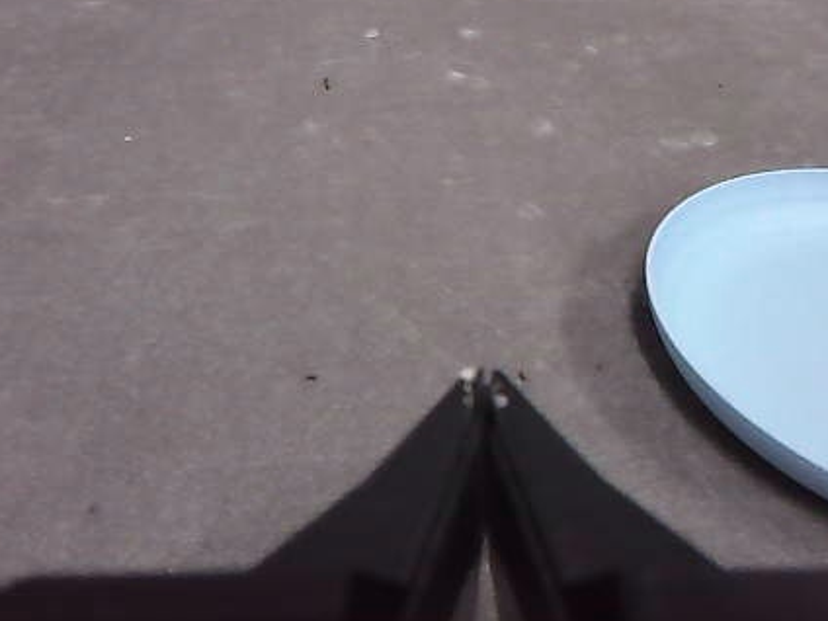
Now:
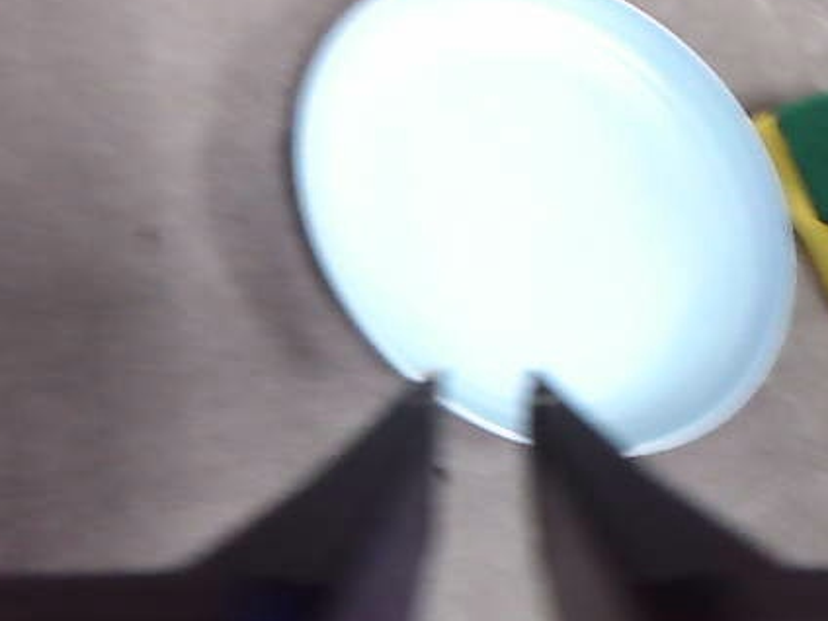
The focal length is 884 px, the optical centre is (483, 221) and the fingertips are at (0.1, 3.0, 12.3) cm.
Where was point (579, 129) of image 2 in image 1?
out of view
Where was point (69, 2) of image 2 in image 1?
[447, 234]
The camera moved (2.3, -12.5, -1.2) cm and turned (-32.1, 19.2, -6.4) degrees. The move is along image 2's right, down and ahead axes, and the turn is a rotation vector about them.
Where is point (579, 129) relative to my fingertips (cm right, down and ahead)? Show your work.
In image 1: out of view, so can't triangulate
Depth by eye: about 37.2 cm
Right of the camera = (x - centre x) * depth / focal length = (579 - 483) * 37.2 / 884 = 4.0 cm
Down from the camera = (y - centre y) * depth / focal length = (129 - 221) * 37.2 / 884 = -3.9 cm
Offset = (right, down, depth) - fingertips = (4.0, -3.9, 37.2) - (0.1, 3.0, 12.3) = (3.9, -6.9, 24.9) cm
Between the fingers? no
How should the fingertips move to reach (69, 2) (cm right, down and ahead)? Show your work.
In image 1: (447, 234)
Lens distortion: small
Without the rotation = (447, 234) rotated by (32.1, -19.2, 6.4) degrees = (122, -369)
Disparity in y = -369 - 2 = -371 px
Pixels from centre = -369 - 221 = -590 px
Depth = (focal length * move down - pixels from centre * move ahead) / disparity = (884 * (-12.5) - (-590) * (-1.2)) / (-371) = (-11050 - 708) / (-371) = -11758 / (-371) = 31.7 cm
Right of the camera: about -14.7 cm
Down from the camera: about -7.7 cm
Offset = (right, down, depth) - fingertips = (-14.7, -7.7, 31.7) - (0.1, 3.0, 12.3) = (-14.8, -10.7, 19.4) cm
Between the fingers? no
